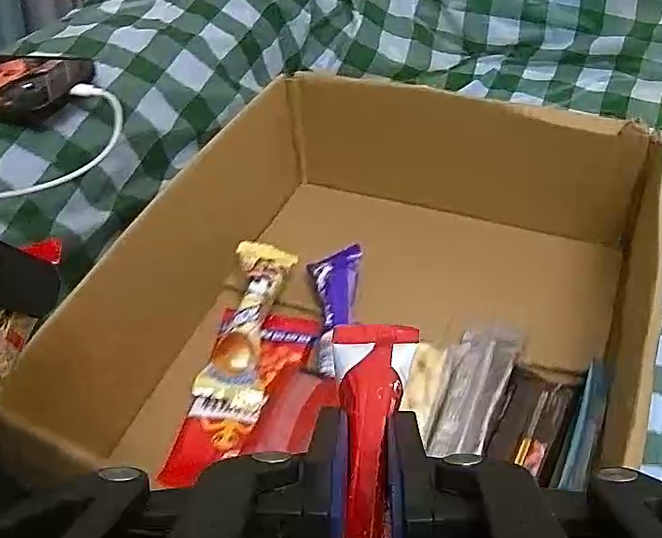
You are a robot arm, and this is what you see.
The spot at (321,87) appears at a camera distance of 508 millimeters.
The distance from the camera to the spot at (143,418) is 405 millimeters.
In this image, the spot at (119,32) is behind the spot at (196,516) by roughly 464 millimeters.
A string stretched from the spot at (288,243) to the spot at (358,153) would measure 88 millimeters.
